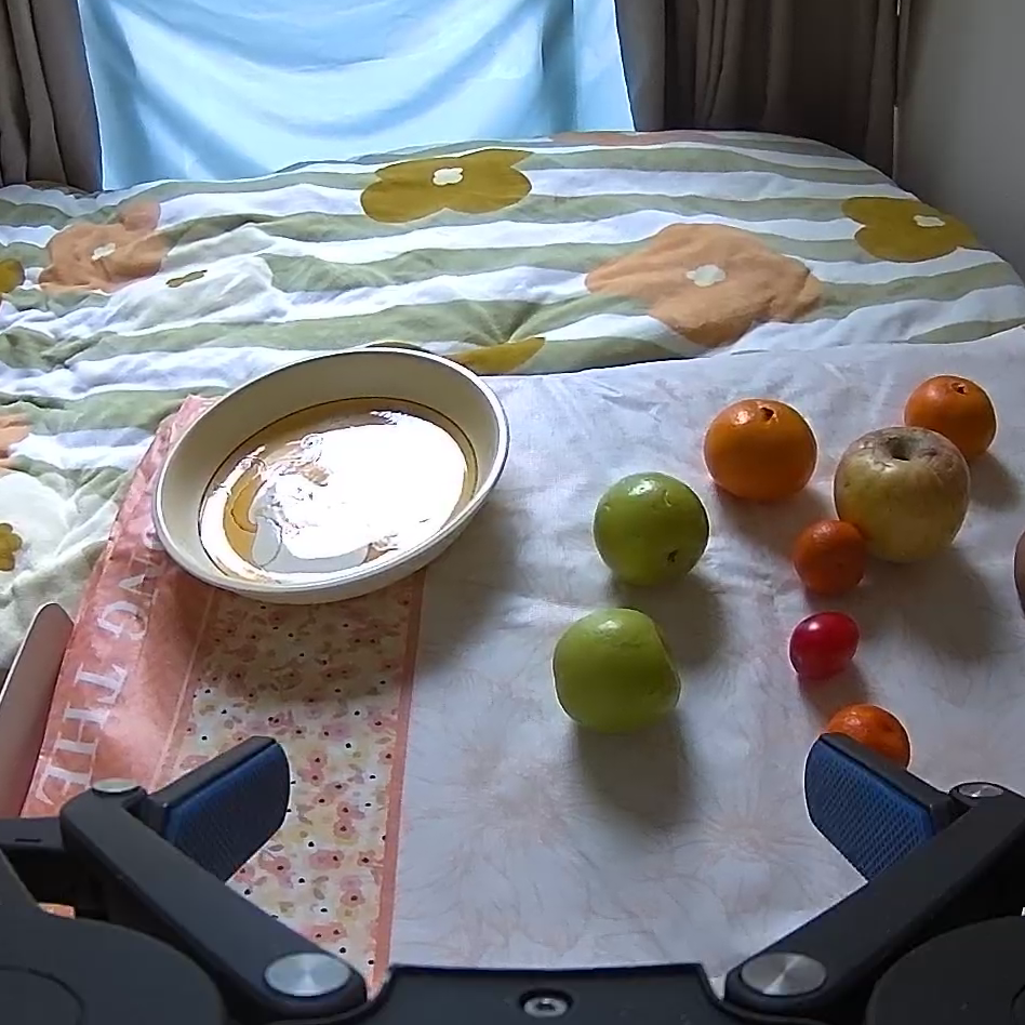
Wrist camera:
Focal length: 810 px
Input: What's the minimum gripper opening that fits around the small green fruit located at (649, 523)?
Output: around 5 cm
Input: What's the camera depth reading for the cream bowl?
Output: around 48 cm
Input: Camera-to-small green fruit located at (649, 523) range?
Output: around 36 cm
